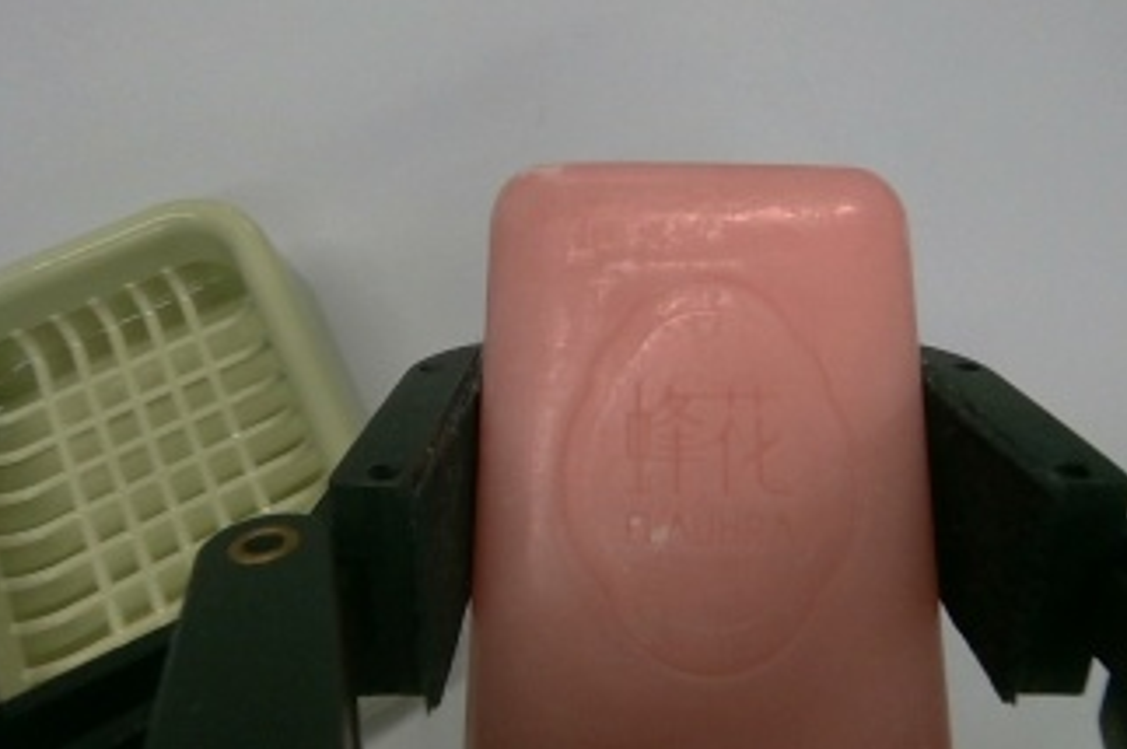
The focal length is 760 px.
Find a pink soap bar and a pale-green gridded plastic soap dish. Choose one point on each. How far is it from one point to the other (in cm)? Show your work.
Pink soap bar: at (705, 642), depth ≈ 7.6 cm
Pale-green gridded plastic soap dish: at (117, 400), depth ≈ 17.4 cm
Offset across the image ≈ 12.5 cm
Depth offset = 17.4 - 7.6 = 9.8 cm
Total distance = √(offset across the image² + depth offset²) = √(12.5² + 9.8²) = 15.9 cm
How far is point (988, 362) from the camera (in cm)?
20.3
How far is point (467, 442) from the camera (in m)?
0.081
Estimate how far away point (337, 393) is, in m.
0.162
